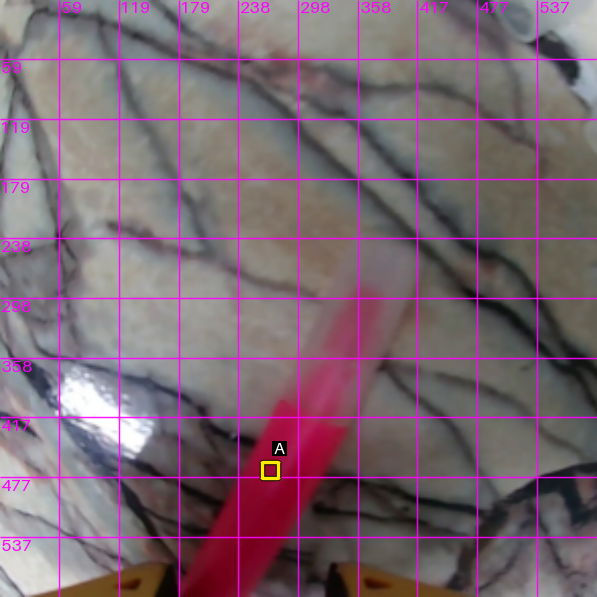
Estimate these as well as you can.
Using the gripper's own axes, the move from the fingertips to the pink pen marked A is 0.0 in right, 0.7 in up and 0.3 in forward.
